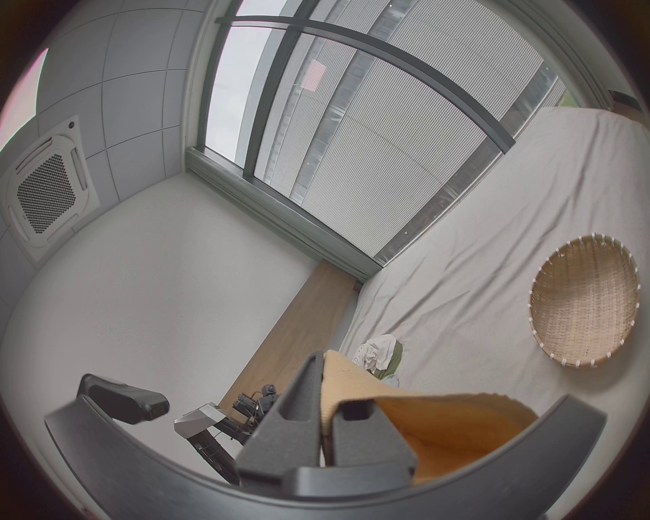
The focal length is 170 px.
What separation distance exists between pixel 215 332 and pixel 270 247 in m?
0.886

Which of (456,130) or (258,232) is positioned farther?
(258,232)

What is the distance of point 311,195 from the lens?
1.524m

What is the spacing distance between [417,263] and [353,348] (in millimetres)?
661

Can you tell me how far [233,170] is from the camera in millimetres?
1609

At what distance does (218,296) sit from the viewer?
115.6cm

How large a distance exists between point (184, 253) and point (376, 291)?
1.580 meters

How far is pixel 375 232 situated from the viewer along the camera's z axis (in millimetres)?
1460

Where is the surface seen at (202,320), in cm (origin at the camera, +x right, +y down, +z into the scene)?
(-82.7, 40.4, 101.2)

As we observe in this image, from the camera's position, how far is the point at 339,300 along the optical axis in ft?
4.838

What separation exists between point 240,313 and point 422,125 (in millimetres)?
1779

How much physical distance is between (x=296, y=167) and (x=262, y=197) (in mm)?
408

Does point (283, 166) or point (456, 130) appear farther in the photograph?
point (283, 166)

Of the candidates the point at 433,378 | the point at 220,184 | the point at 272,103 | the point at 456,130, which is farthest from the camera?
the point at 220,184

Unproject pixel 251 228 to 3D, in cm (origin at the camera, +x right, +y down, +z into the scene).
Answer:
(-72.7, -32.7, 165.5)

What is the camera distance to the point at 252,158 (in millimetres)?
1477

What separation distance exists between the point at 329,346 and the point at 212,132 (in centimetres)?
250.3

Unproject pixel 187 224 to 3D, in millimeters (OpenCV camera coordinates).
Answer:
(-1283, -335, 1363)

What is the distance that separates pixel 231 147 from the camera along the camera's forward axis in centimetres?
157.4

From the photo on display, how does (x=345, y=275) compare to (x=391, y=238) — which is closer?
(x=391, y=238)

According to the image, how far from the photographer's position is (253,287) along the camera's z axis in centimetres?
132.0

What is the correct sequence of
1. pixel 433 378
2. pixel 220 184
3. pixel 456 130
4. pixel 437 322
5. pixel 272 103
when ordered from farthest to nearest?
pixel 220 184
pixel 272 103
pixel 456 130
pixel 437 322
pixel 433 378

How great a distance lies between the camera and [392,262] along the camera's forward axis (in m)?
1.391
